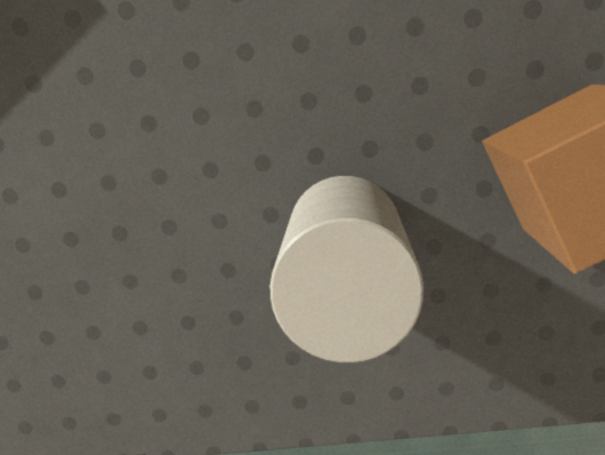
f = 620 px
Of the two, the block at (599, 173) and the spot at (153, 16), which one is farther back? The spot at (153, 16)
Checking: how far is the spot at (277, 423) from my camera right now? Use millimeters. 326 millimetres
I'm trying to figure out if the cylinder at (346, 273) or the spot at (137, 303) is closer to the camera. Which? The cylinder at (346, 273)
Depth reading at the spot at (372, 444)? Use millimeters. 628 millimetres
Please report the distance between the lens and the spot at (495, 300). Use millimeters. 303 millimetres
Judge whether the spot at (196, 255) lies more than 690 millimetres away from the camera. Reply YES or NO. NO
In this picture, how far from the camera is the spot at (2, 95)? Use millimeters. 292 millimetres
